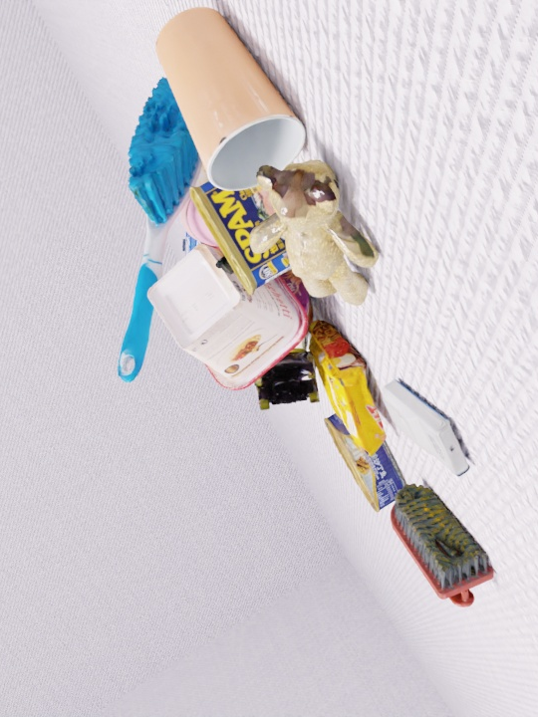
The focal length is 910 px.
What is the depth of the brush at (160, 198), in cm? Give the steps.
Opposite edges: (156, 84), (141, 368)
Actual size parallel to the image plane ~ 28.1 cm
Apparent size = sqrt((156 - 141)**2 + (368 - 84)**2) = 284 px
Depth = focal length * actual size / apparent size = 910 * 28.1 / 284 = 90.0 cm
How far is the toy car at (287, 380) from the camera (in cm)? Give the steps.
Opposite edges: (255, 384), (315, 375)
Actual size parallel to the image plane ~ 6.6 cm
Apparent size = sqrt((315 - 255)**2 + (384 - 375)**2) = 61 px
Depth = focal length * actual size / apparent size = 910 * 6.6 / 61 = 98.5 cm
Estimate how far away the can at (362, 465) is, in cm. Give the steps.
Opposite edges: (335, 414), (387, 506)
Actual size parallel to the image plane ~ 13.3 cm
Apparent size = sqrt((387 - 335)**2 + (506 - 414)**2) = 106 px
Depth = focal length * actual size / apparent size = 910 * 13.3 / 106 = 114.2 cm
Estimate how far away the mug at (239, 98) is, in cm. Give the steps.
Opposite edges: (186, 10), (280, 169)
Actual size parallel to the image plane ~ 13.7 cm
Apparent size = sqrt((280 - 186)**2 + (169 - 10)**2) = 185 px
Depth = focal length * actual size / apparent size = 910 * 13.7 / 185 = 67.4 cm
